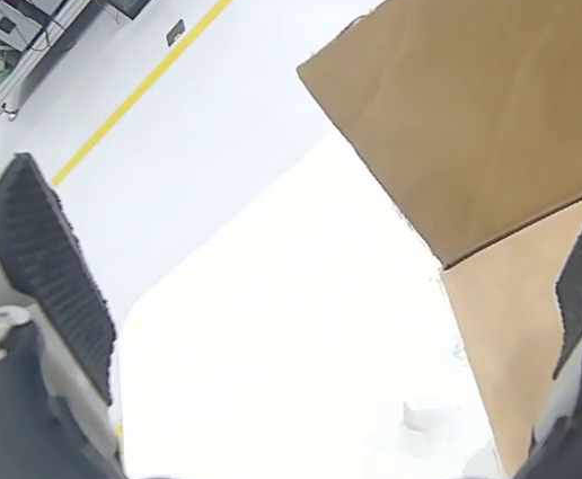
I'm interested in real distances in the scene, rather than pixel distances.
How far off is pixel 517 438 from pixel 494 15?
0.174 m

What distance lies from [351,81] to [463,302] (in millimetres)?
116

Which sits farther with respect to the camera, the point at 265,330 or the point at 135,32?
the point at 135,32

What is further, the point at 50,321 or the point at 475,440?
the point at 475,440

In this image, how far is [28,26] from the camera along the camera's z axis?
296.7 centimetres

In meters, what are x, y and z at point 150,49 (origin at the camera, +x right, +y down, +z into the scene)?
(-0.642, -0.864, 2.394)

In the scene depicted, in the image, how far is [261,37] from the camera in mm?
1845

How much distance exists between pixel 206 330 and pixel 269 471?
0.563 ft

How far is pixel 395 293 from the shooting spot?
18.52 inches

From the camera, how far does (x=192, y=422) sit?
584 mm

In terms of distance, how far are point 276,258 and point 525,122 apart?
1.238 feet

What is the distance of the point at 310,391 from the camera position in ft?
1.632

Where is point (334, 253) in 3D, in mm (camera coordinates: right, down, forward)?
(43, 13, 529)

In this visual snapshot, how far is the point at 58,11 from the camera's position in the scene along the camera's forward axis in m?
2.945

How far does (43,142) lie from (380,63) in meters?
2.932

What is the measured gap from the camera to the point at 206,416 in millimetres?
574

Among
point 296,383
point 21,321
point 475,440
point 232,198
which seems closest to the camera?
point 21,321

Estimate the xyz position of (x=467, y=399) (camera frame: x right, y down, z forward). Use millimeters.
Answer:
(129, 117, 402)

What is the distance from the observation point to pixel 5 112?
10.769 ft

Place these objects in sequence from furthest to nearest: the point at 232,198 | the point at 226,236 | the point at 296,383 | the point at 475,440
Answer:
1. the point at 232,198
2. the point at 226,236
3. the point at 296,383
4. the point at 475,440

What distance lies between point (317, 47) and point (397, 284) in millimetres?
1321

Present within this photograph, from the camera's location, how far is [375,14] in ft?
0.736

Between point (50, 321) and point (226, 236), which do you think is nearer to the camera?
point (50, 321)
